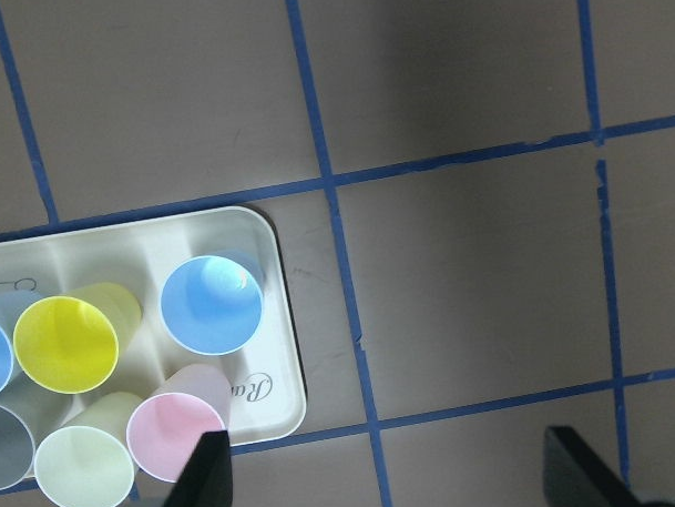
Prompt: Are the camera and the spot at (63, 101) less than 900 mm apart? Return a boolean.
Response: True

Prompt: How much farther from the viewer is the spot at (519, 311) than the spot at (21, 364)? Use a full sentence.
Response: Subtracting the depth of the spot at (21, 364) from that of the spot at (519, 311) gives 100 mm.

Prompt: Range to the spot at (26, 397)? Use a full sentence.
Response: From where the picture was taken, the spot at (26, 397) is about 414 mm away.

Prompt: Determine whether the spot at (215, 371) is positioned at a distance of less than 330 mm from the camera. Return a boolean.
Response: False

